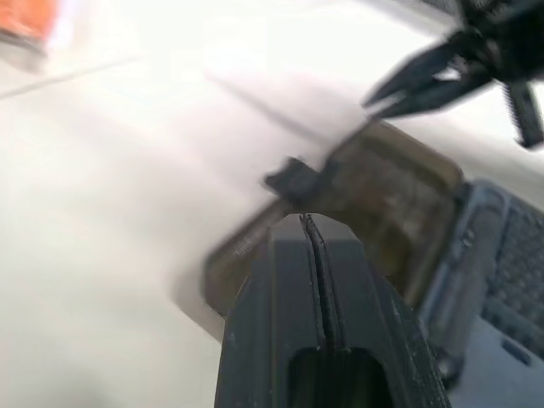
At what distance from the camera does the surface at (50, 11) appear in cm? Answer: 25.0
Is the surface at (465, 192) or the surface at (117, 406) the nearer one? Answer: surface at (117, 406)
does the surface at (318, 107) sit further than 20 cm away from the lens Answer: Yes
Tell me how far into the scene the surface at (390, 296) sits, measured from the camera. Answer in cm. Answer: 6.7
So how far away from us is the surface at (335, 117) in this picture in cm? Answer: 28.8
